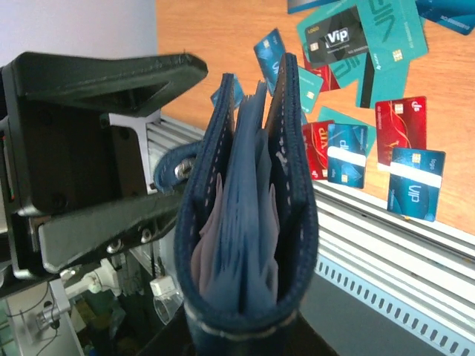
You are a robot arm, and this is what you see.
Question: I'm wondering whether the black card at (335,38) is less wide than 10 centimeters. Return a boolean.
Answer: true

Question: Which is farther from the spot the photo was taken from, the teal card at (310,81) or the card holder at (211,320)?
Answer: It's the teal card.

Question: what is distance between the teal card at (310,81) and the card holder at (211,320)
Measure in centimeters.
Answer: About 40.6 centimeters apart.

